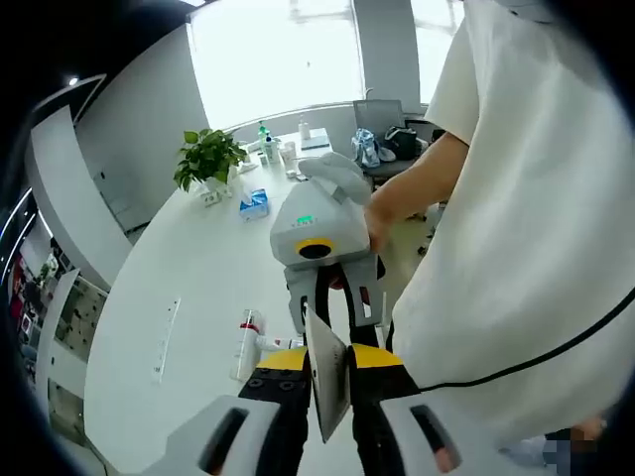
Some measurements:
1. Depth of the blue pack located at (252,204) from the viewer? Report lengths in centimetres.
71.5cm
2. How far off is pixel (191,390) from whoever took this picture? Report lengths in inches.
13.1in
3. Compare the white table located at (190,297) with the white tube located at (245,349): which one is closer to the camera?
the white tube
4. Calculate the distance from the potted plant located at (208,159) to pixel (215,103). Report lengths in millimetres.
1608mm
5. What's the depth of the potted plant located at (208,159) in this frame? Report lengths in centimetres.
73.2cm
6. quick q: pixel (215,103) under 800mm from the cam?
no
